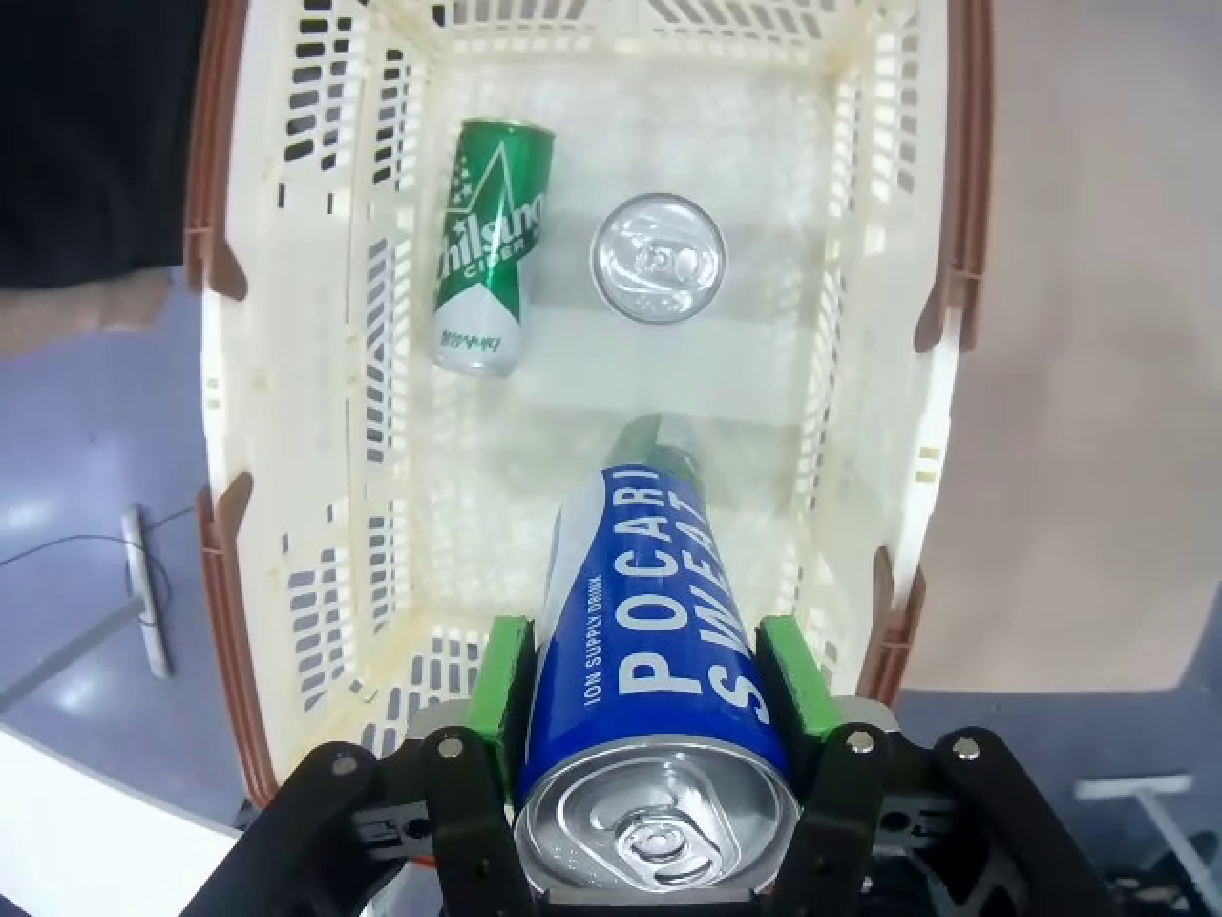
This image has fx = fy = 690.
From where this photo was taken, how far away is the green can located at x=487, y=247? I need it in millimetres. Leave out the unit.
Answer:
335
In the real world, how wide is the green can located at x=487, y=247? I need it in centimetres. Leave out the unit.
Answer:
4
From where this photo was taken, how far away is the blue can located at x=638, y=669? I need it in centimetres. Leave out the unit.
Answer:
12
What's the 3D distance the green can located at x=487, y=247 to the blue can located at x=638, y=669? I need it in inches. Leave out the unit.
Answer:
11
